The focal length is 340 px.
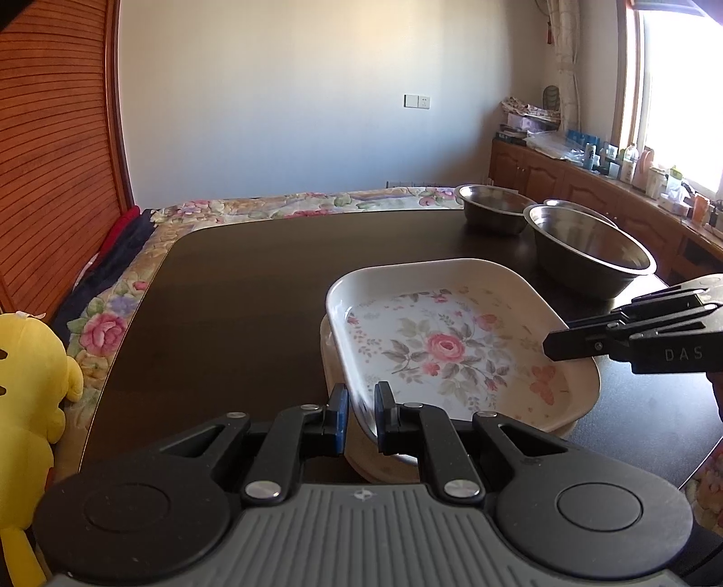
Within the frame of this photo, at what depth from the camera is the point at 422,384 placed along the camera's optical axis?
188mm

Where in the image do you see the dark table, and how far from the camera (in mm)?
[235, 289], 299 mm

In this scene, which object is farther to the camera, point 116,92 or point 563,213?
point 116,92

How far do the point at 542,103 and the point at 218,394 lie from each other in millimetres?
2619

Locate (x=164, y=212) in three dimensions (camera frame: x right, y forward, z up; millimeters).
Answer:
(-786, 1106, 400)

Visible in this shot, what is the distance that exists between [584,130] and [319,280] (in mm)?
2117

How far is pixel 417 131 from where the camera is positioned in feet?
6.14

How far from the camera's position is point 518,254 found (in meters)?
0.38

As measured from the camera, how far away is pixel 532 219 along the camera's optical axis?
1.083 feet

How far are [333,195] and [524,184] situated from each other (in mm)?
1204

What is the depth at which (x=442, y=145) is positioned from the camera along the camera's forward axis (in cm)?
194.8

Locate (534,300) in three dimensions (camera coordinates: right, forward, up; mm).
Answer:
(120, 219, 11)

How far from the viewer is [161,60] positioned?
1.25 meters

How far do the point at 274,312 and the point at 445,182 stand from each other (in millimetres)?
2134

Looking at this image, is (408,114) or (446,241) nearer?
(446,241)

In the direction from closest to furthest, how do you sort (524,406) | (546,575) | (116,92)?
(546,575) < (524,406) < (116,92)

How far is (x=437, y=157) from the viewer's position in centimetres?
199.8

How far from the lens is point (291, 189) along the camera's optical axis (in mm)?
1951
